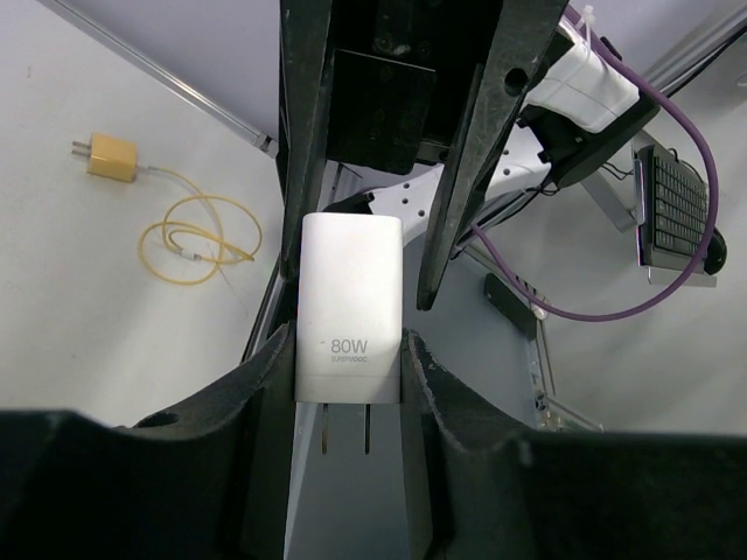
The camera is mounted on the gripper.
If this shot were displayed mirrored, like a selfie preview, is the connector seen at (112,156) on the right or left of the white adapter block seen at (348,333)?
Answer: Right
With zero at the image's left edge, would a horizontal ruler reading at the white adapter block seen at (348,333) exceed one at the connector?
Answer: Yes
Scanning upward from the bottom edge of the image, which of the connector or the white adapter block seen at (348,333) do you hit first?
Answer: The white adapter block
